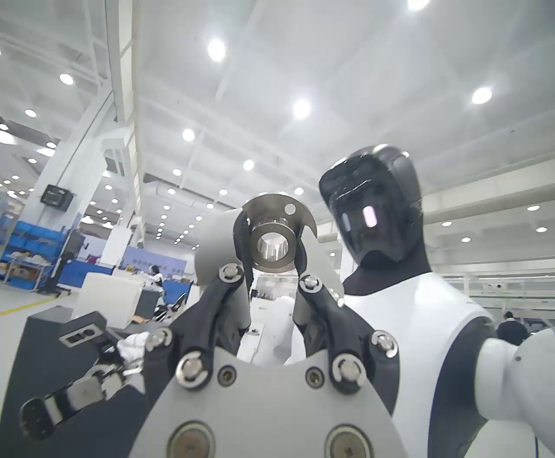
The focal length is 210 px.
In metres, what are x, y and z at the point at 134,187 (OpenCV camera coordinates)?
(-4.512, -1.478, 6.690)

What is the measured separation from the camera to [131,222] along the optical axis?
7.34m

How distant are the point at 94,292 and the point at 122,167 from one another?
662.0 centimetres

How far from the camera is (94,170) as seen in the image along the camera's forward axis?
4.93 m

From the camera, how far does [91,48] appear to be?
12.013ft

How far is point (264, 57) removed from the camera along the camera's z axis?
3.71m

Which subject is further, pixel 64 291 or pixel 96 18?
pixel 64 291

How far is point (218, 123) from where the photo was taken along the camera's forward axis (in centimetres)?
502.8

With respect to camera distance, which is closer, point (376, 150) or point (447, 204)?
point (376, 150)

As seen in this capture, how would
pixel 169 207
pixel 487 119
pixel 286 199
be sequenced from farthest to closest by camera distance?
pixel 169 207 → pixel 487 119 → pixel 286 199

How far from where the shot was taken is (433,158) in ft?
15.40

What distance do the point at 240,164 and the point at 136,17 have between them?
368.1 cm

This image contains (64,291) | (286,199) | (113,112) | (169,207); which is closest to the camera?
(286,199)

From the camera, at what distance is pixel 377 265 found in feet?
1.29

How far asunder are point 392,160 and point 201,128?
573.0 centimetres

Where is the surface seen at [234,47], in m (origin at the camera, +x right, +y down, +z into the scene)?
(-0.669, -3.347, 3.612)

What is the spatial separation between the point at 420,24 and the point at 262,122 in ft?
10.66

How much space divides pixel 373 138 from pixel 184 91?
14.444 feet

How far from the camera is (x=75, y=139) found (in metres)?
4.48

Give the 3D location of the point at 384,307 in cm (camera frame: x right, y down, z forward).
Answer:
(16.7, 11.2, 30.1)

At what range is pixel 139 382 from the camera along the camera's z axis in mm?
383

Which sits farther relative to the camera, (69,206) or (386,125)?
(69,206)

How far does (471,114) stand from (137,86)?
701.5cm
